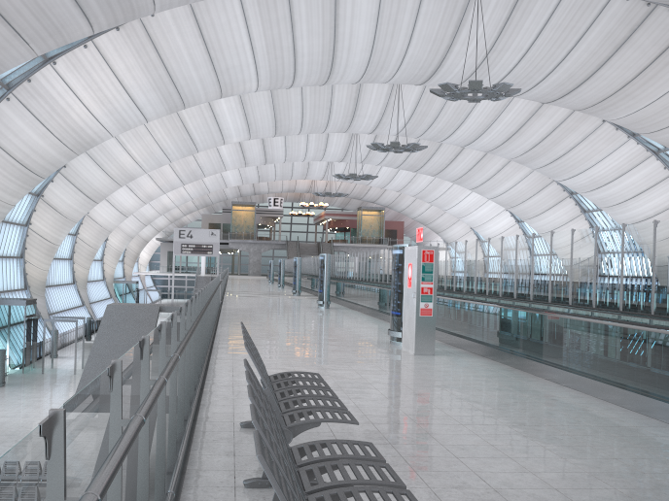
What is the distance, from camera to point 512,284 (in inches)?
709

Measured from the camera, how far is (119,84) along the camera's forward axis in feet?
134

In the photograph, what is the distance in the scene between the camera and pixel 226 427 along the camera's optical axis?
24.1ft

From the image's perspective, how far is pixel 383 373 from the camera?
1161cm

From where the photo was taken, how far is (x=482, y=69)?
45.4 m

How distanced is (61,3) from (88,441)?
82.8 feet

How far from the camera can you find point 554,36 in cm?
4210

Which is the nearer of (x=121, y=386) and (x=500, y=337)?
(x=121, y=386)

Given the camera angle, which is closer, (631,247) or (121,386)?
(121,386)

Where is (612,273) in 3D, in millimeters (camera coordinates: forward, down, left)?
(13374, 354, -4283)

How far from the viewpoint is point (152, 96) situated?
42763 millimetres

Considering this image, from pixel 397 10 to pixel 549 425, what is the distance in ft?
114

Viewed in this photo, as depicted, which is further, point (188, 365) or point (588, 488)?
point (188, 365)

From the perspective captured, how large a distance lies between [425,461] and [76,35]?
25256 mm

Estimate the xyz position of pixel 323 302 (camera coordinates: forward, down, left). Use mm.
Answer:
(29491, 1782, 385)

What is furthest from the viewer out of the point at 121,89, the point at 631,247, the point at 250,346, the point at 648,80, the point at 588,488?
the point at 648,80

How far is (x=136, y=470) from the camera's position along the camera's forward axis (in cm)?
369

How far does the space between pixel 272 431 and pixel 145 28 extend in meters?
37.5

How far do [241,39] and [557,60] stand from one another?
15952 millimetres

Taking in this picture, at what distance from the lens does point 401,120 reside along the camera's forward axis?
62.9 meters

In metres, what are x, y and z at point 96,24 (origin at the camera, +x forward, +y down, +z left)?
(27.90, -7.32, 7.70)

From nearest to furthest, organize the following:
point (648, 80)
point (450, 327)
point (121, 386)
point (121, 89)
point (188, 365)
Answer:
point (121, 386) < point (188, 365) < point (450, 327) < point (121, 89) < point (648, 80)

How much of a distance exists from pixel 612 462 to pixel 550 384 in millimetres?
4524
